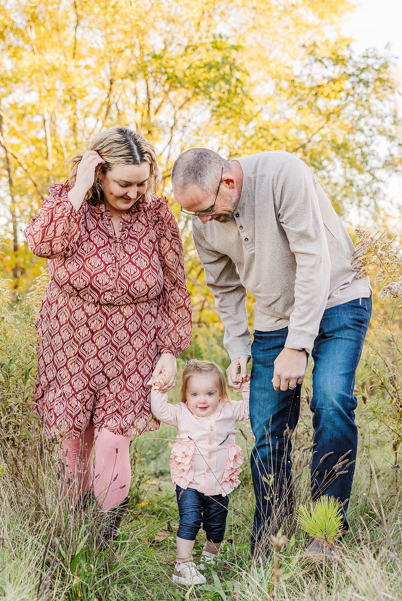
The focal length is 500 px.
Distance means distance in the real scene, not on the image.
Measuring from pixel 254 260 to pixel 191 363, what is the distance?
0.79 m

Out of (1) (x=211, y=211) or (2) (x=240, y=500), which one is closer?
(1) (x=211, y=211)

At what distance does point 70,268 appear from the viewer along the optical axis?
2.35 meters

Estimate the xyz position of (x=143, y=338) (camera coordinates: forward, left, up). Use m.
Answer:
(2.51, 0.29, -0.19)

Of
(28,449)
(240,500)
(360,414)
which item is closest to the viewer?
(28,449)

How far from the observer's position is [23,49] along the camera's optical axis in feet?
21.6

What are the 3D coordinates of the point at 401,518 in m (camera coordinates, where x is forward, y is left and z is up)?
(2.54, -1.01, -1.10)

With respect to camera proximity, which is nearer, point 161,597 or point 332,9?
point 161,597

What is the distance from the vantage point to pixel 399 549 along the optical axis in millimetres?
2255

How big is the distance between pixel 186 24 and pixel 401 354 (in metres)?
5.67

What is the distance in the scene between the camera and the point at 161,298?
2660 millimetres

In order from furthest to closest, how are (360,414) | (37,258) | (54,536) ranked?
(37,258) > (360,414) > (54,536)

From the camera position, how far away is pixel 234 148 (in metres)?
6.54

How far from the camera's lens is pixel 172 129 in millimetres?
6794

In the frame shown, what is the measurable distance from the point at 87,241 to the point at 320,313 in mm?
1131

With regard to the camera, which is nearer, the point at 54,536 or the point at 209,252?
the point at 54,536

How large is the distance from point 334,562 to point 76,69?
653 centimetres

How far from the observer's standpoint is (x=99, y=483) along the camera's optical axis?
243cm

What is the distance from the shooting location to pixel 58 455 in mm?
2347

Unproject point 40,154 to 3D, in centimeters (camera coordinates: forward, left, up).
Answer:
(714, 227, 207)

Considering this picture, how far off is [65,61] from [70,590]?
21.0 feet

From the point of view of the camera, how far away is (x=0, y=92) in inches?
264

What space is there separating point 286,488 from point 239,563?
46 centimetres
